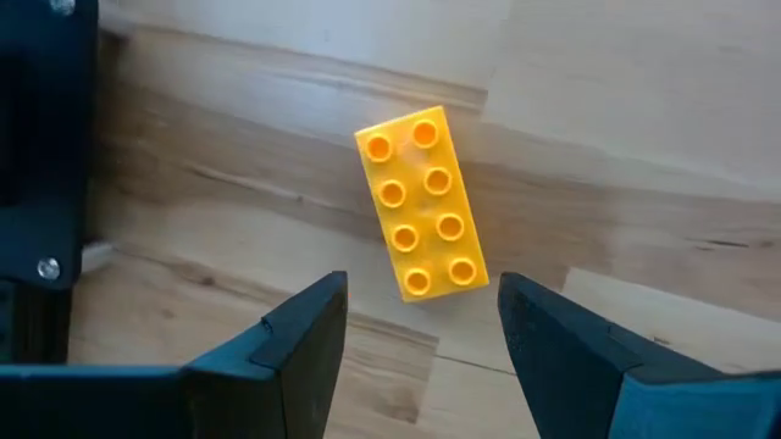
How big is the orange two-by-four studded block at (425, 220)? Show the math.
True size ≈ 6.3 cm
Endpoints: (398, 118), (445, 293)
Size in the image = sqrt((445 - 398)^2 + (293 - 118)^2) = 181 px
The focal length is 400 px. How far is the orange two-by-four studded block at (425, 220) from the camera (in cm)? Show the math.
Distance from the camera = focal length * true size / size in the image = 400 * 6.3 / 181 = 13.9 cm
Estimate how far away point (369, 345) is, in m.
0.174
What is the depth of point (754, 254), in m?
0.139
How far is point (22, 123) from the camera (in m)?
0.151
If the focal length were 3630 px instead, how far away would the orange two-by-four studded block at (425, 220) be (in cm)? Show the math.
Distance from the camera = focal length * true size / size in the image = 3630 * 6.3 / 181 = 126.3 cm
